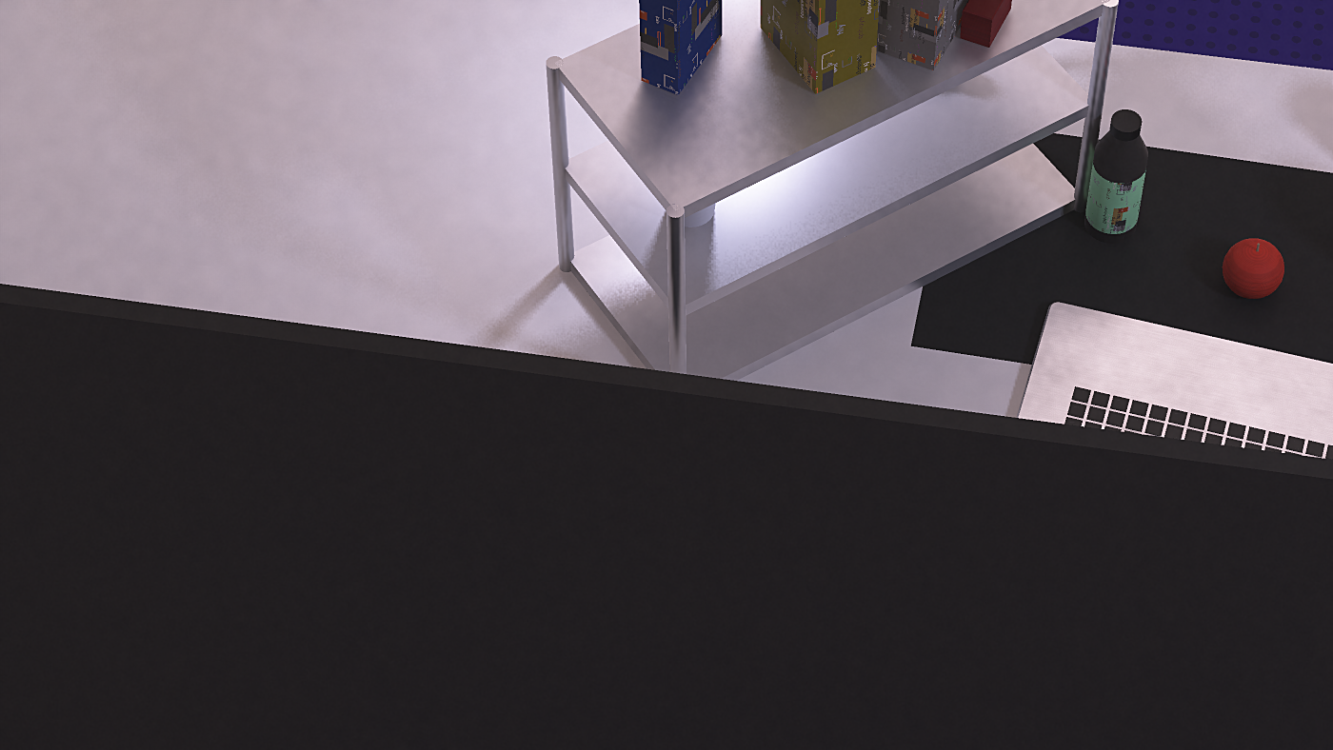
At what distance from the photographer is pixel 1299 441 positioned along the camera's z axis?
9.808ft

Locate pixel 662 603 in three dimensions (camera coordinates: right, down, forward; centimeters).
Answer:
(-0.4, 21.1, 287.7)

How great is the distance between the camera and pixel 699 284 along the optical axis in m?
2.93

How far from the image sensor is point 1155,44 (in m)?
4.53

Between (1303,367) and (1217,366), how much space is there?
0.273 feet

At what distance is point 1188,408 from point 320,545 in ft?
2.77

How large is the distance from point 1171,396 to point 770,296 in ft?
1.33

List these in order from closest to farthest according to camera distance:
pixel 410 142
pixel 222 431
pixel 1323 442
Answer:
pixel 222 431 < pixel 1323 442 < pixel 410 142

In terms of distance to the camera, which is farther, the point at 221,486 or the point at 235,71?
the point at 235,71

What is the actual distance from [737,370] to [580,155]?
10.21 inches

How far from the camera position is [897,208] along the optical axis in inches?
118.06

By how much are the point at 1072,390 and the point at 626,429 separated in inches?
22.14

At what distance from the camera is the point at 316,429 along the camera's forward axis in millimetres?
2749

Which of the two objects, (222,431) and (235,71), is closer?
(222,431)

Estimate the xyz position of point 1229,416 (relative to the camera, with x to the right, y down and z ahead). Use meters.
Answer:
(0.543, 0.040, 3.009)

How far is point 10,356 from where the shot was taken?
8.995 feet

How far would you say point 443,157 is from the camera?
3238mm

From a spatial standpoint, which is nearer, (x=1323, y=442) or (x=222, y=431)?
(x=222, y=431)

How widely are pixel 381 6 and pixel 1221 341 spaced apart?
0.98m

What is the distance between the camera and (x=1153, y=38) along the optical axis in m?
4.54

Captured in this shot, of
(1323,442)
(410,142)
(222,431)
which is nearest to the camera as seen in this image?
(222,431)

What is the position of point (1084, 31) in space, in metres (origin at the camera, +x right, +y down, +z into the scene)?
(0.609, -0.500, 4.549)

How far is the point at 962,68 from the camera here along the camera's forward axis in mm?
2897
